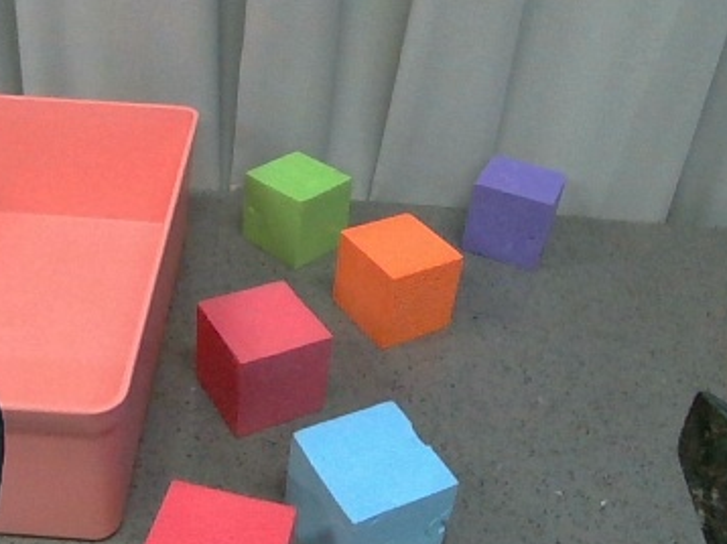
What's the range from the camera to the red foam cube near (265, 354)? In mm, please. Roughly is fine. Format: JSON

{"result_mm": 446}

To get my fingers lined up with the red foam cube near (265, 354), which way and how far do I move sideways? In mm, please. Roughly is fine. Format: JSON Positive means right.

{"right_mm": -8}

